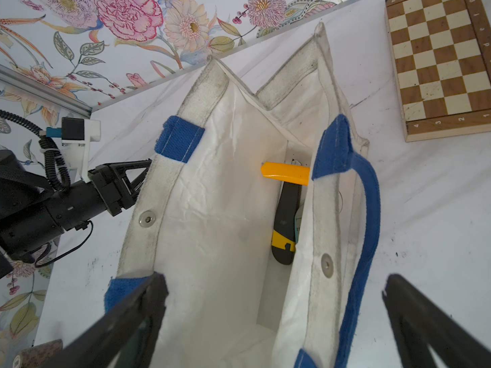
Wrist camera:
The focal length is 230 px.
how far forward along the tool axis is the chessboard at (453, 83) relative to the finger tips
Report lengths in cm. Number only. 26.5
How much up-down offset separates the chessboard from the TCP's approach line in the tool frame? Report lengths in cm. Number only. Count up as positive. 3.7
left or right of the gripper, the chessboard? right
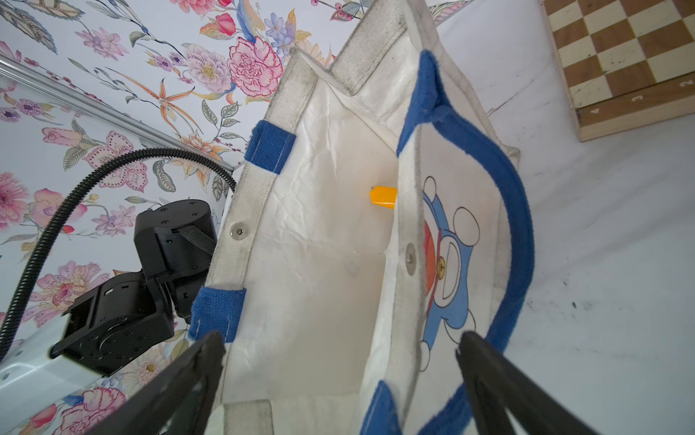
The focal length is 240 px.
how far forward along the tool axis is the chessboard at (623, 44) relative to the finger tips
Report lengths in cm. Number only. 20.9
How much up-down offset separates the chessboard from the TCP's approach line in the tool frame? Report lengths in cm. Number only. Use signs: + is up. 11.5
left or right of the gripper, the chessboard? right
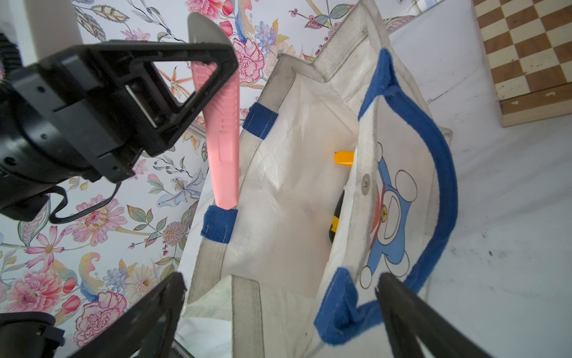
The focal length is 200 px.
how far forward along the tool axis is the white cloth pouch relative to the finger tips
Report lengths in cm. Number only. 6.8
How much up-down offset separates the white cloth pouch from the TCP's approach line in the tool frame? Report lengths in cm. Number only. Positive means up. -11.1
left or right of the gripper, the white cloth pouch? right
